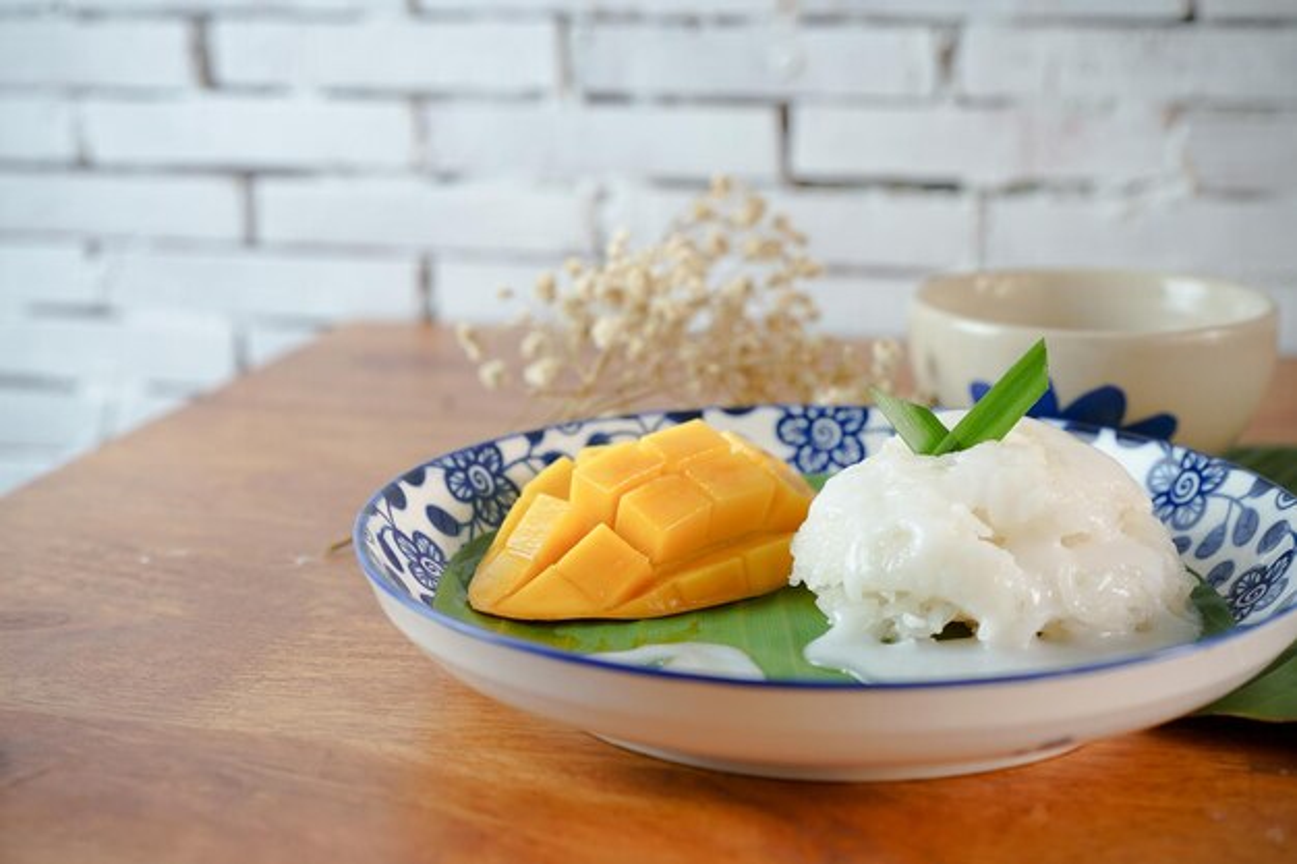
<question>Tell me which is bigger: the sticky rice at 991,545 or the brick at 978,144.</question>
<answer>The brick</answer>
<question>What length does the ceramic bowl at 1105,349 have? Measure in cm.</question>
<answer>Roughly 11.3 cm</answer>
<question>How far does the camera sit from the dried flower sprig at 684,324? Measure in cm.</question>
<answer>Roughly 76.8 cm</answer>
